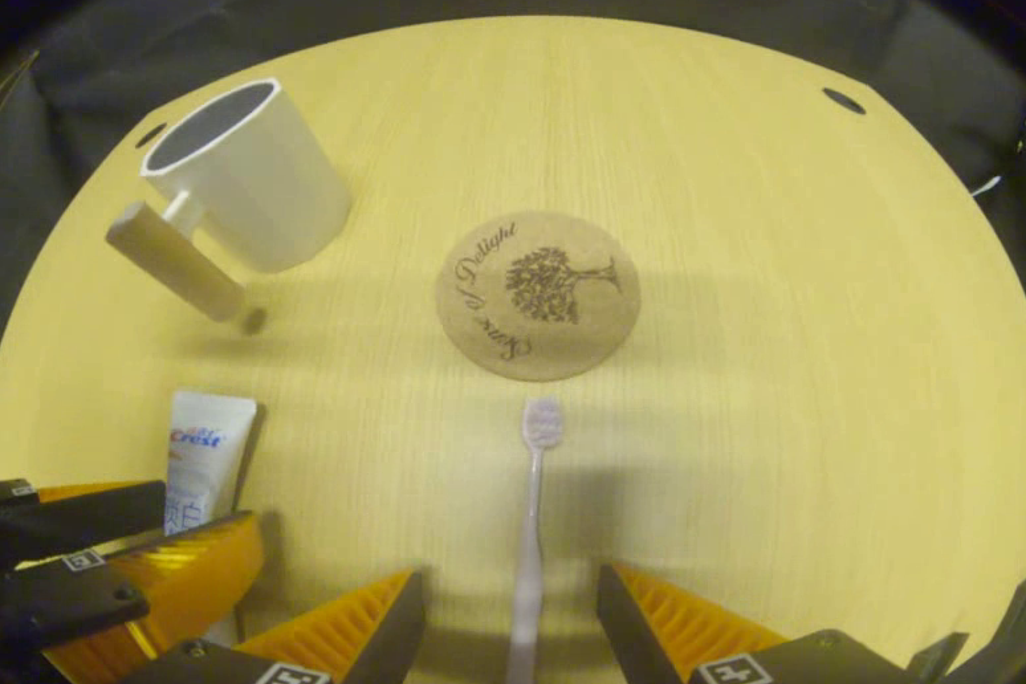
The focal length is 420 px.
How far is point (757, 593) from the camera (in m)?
0.14
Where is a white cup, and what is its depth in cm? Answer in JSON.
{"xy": [237, 167], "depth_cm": 11.9}
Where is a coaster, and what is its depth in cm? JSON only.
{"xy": [538, 293], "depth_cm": 17.4}
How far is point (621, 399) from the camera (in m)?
0.16
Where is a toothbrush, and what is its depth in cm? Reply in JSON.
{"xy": [544, 422], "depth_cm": 15.9}
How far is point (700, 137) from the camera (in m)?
0.20
